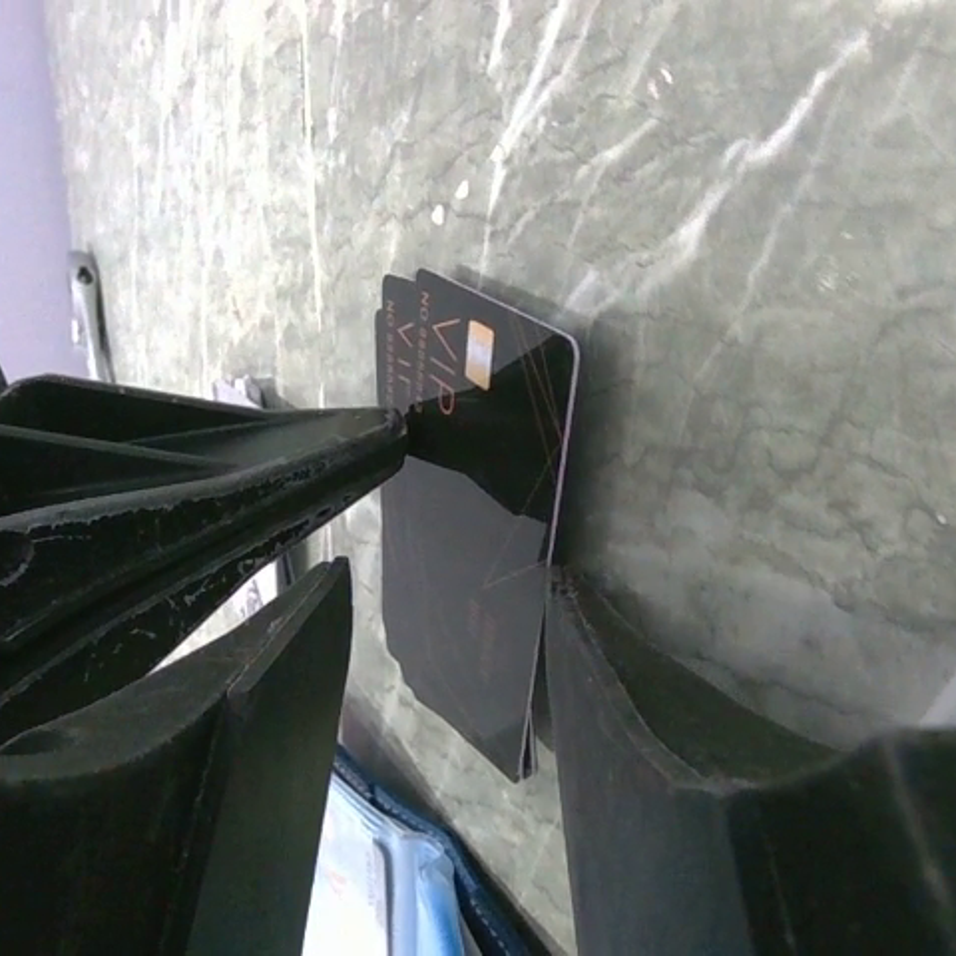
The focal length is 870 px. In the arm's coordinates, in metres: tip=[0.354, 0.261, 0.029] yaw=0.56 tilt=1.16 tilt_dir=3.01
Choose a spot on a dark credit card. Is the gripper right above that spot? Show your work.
Dark credit card: at (473, 363)
Where the gripper would land: (446, 582)
Error right in the picture: about -0.016 m (measured parallel to the ground, though from here the point appears right of the landing spot)
Error up in the picture: about 0.035 m
Picture right, in the arm's axes = (cos(yaw), sin(yaw)) = (cos(0.56), sin(0.56)) = (0.847, 0.531)
Picture up, in the arm's axes = (-sin(yaw), cos(yaw)) = (-0.531, 0.847)
Move = error right * picture right + error up * picture up = -0.016 * (0.847, 0.531) + 0.035 * (-0.531, 0.847) = (-0.032, 0.021) m
Target = tip + move = (0.354, 0.261) + (-0.032, 0.021) = (0.322, 0.282) m
Length of the move = sqrt((-0.032)^2 + 0.021^2) = 0.038 m
Lined up (within 0.02 m)? 0.038 >= 0.02, so no
